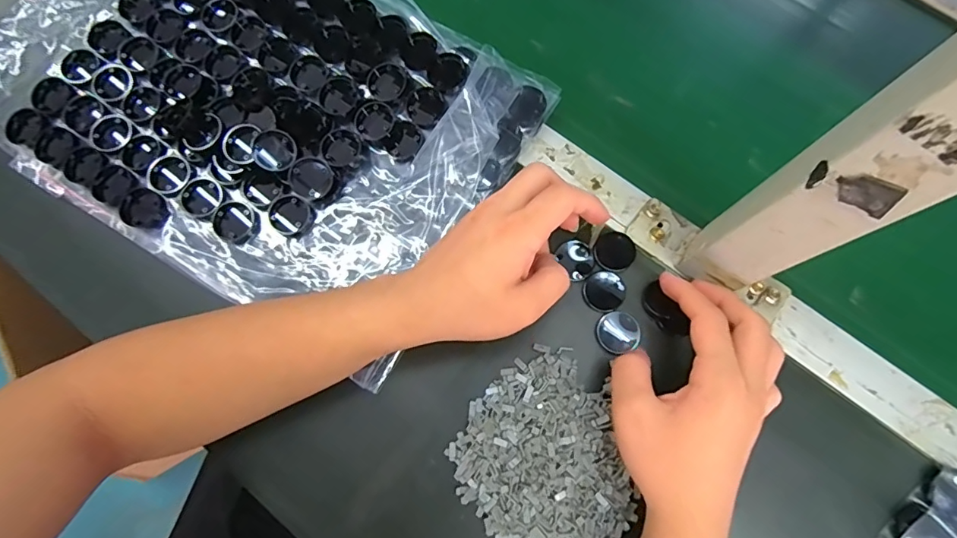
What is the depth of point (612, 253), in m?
0.356
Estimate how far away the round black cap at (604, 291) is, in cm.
35.4
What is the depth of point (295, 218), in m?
0.357
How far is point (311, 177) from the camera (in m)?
0.361
